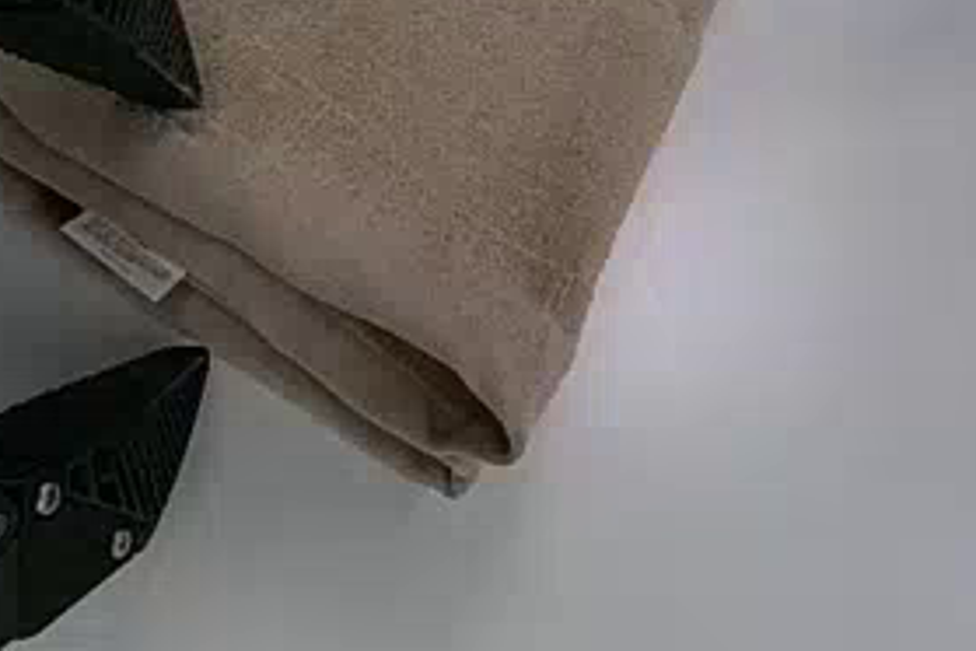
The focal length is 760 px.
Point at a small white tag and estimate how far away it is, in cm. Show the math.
Position in the image: (96, 236)
Endpoints: (71, 221), (170, 287)
Apparent span = √((170 - 71)² + (287 - 221)²) = 119 px
Actual span ≈ 2.8 cm
Distance from the camera = focal length · actual span / apparent span = 760 · 2.8 / 119 = 17.9 cm
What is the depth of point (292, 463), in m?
0.193
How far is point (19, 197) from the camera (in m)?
0.182
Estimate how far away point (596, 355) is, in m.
0.260
